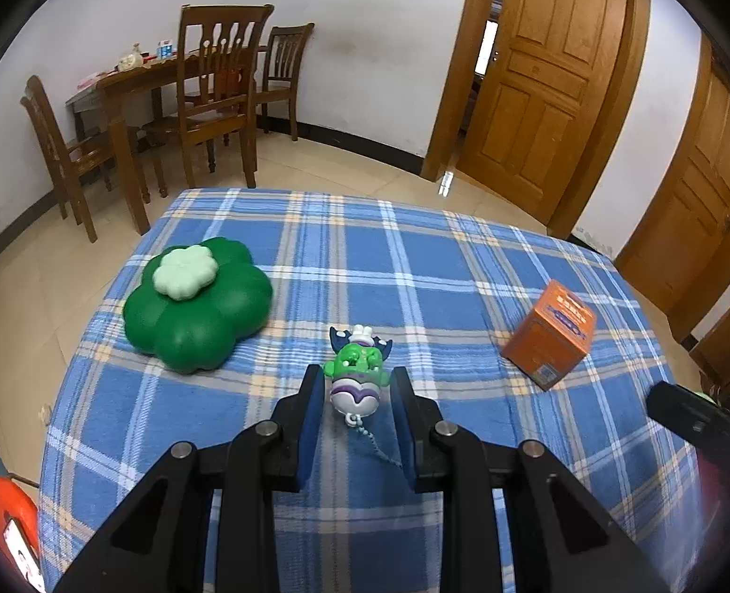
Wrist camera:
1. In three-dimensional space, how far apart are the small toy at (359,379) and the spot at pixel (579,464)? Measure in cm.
15.6
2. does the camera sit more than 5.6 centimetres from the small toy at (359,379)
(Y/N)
Y
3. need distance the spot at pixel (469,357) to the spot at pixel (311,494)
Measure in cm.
12.0
